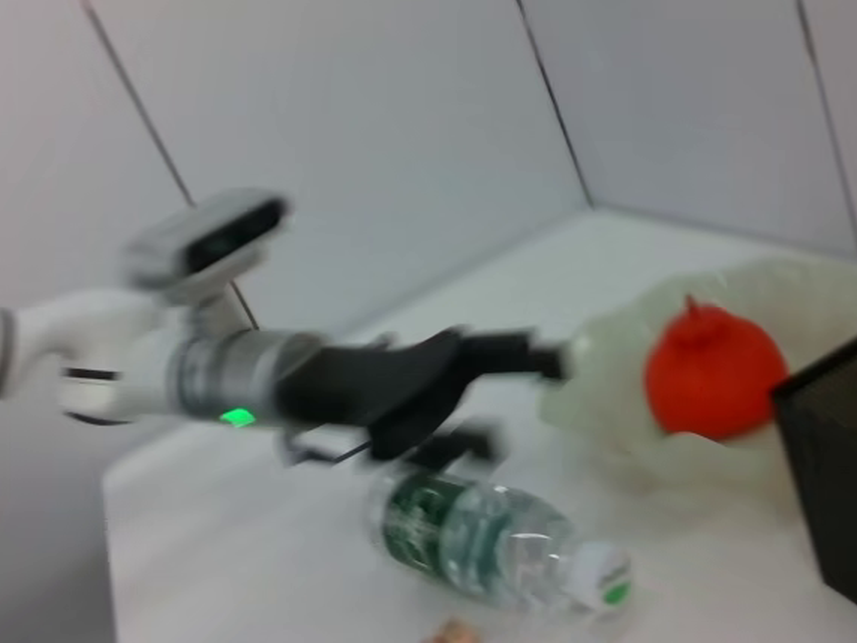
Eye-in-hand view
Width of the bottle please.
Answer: 2.4in.
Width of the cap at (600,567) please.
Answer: 1.2in.
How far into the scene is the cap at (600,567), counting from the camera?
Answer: 17.3in.
